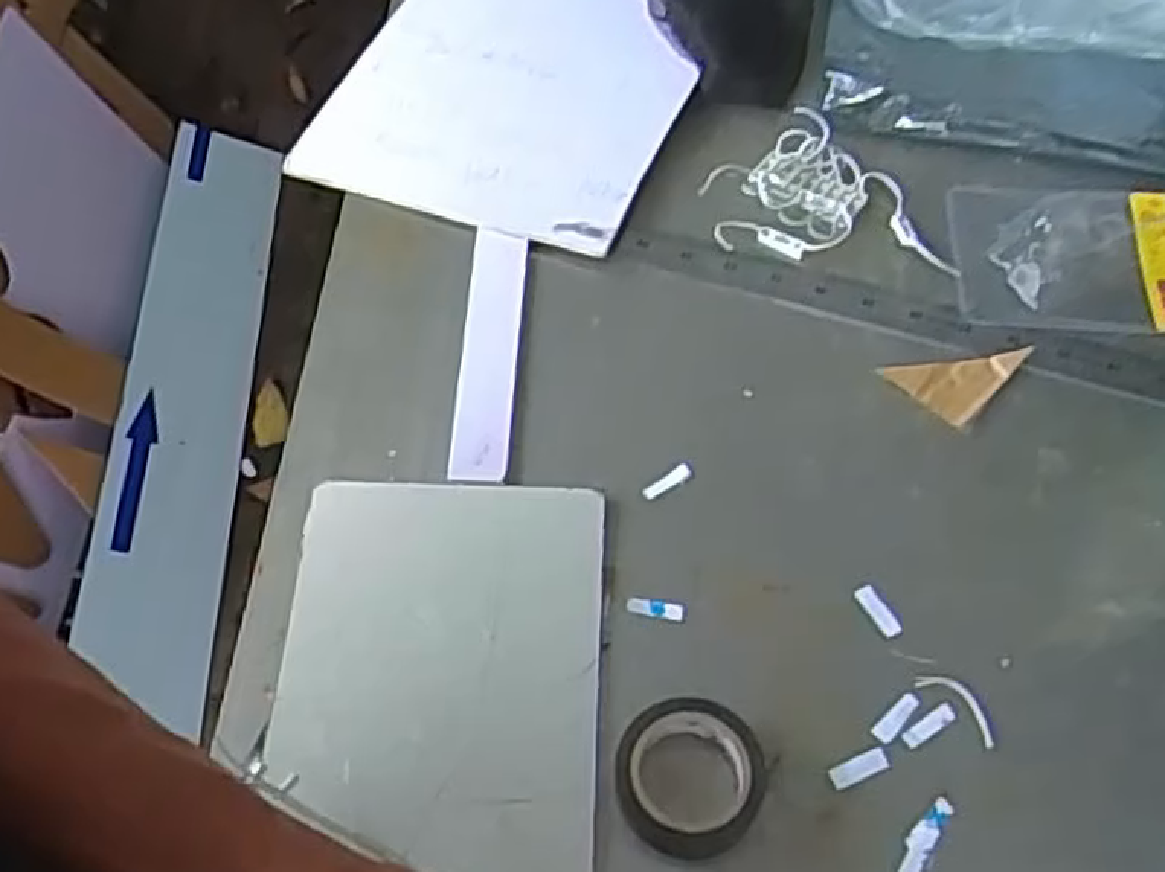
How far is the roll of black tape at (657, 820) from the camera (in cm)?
45.6
